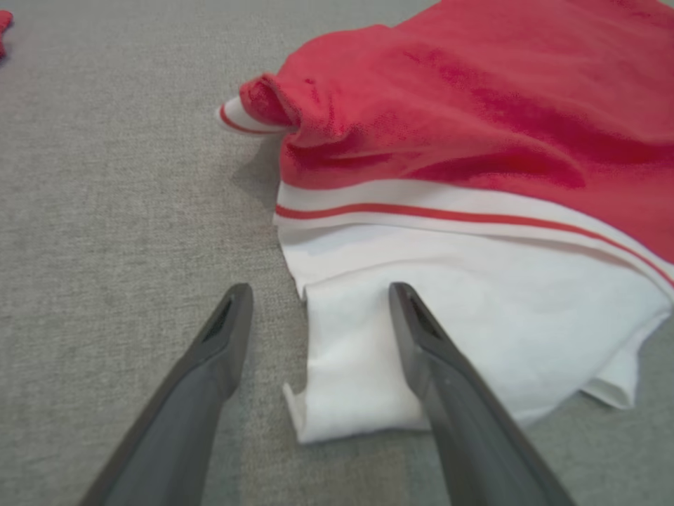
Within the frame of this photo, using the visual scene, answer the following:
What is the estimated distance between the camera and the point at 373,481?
0.092 meters

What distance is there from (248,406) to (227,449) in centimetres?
1.2

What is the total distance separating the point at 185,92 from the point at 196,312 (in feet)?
0.411

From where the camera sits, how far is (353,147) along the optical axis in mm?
101

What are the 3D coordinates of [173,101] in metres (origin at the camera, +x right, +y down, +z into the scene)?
(-0.081, -0.075, 0.170)

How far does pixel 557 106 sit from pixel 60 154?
21.0 cm

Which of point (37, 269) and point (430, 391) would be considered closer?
point (430, 391)

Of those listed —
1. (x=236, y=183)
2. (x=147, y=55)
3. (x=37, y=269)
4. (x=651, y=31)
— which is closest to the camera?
(x=37, y=269)

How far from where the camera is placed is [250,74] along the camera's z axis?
0.631ft

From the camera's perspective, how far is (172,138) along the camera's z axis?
15.3 centimetres

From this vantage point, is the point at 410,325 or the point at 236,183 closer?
the point at 410,325

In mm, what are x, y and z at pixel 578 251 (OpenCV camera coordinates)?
(88, -1, 125)

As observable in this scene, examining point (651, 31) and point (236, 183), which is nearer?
point (236, 183)

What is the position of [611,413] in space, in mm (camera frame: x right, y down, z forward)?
(92, 53, 111)

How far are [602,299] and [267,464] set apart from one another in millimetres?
118

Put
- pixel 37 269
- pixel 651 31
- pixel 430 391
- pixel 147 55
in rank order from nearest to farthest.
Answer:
pixel 430 391 < pixel 37 269 < pixel 147 55 < pixel 651 31

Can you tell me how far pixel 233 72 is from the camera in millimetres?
193

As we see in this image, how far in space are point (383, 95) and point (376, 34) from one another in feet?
0.179

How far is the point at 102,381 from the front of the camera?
3.74 inches

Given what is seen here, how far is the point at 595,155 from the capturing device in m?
0.155

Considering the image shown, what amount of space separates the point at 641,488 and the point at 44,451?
172mm

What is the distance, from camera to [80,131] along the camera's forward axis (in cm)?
15.0

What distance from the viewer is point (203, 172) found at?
14.2 centimetres
